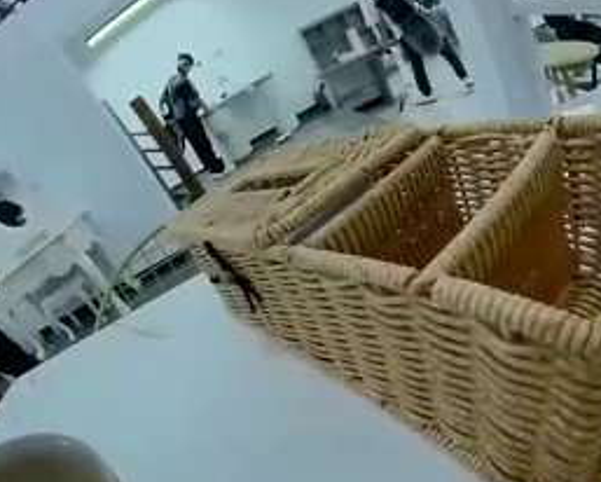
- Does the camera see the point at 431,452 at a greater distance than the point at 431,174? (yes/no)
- no
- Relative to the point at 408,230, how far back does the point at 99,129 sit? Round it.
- About 7ft further away.
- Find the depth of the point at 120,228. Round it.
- Depth: 8ft.
